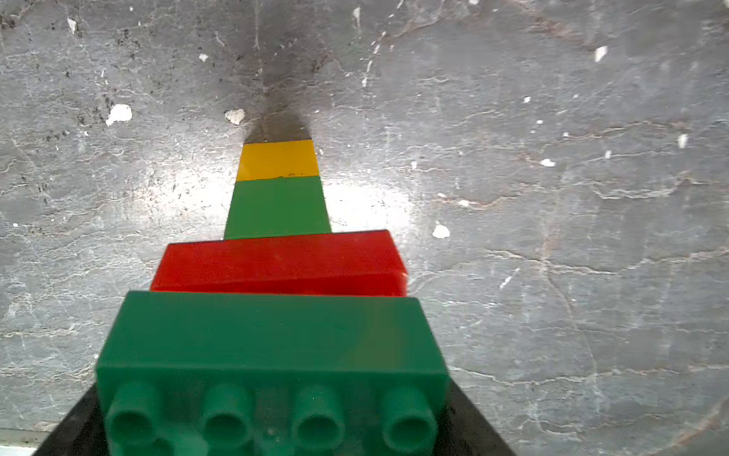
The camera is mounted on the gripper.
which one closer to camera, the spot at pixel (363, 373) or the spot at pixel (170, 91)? the spot at pixel (363, 373)
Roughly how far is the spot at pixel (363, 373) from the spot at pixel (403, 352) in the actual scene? 0.01 meters
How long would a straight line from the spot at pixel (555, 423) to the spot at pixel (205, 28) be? 0.29 meters
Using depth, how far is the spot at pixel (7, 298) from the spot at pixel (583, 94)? 0.29 meters
